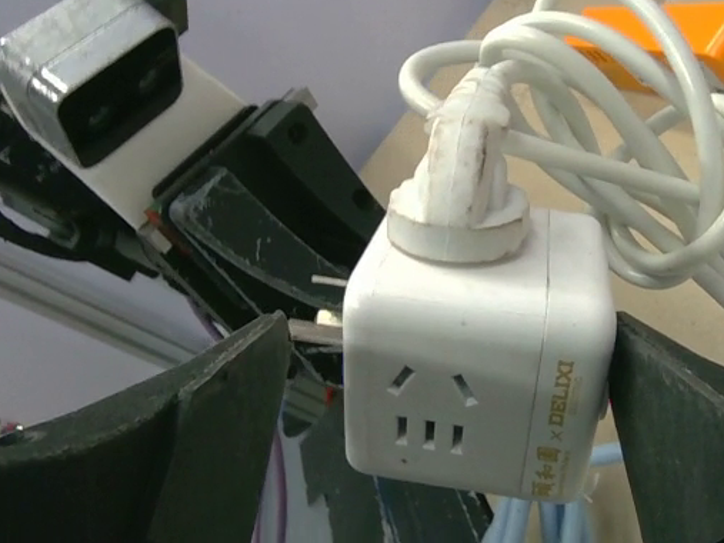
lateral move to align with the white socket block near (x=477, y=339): Right: 0.007 m
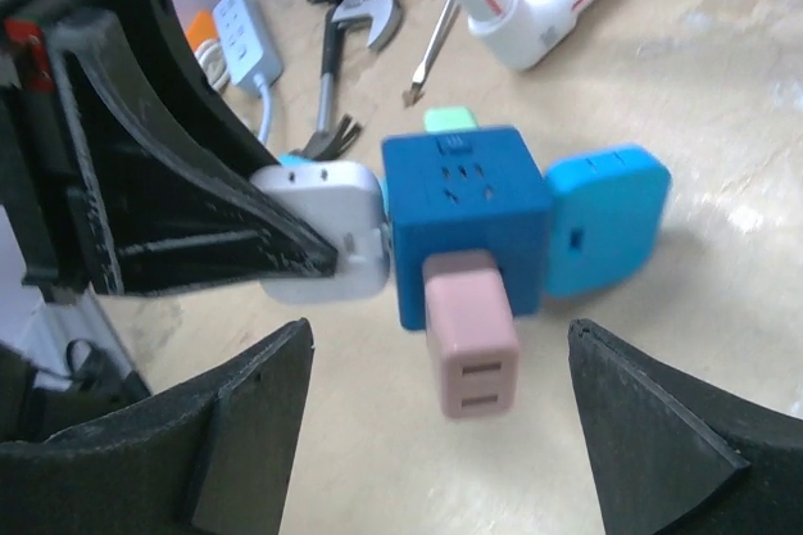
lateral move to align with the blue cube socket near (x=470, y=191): Right: 0.010 m
